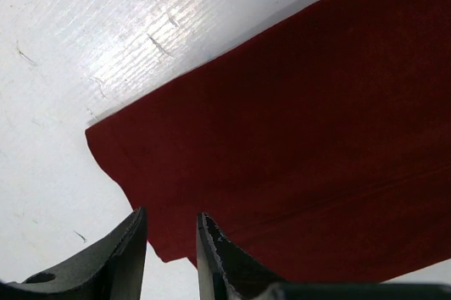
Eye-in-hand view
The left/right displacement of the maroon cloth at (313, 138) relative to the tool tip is 3 inches right.
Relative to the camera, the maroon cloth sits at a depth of 8 inches.
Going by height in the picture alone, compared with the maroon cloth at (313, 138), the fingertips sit lower.
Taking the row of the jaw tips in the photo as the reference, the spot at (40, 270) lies below it.
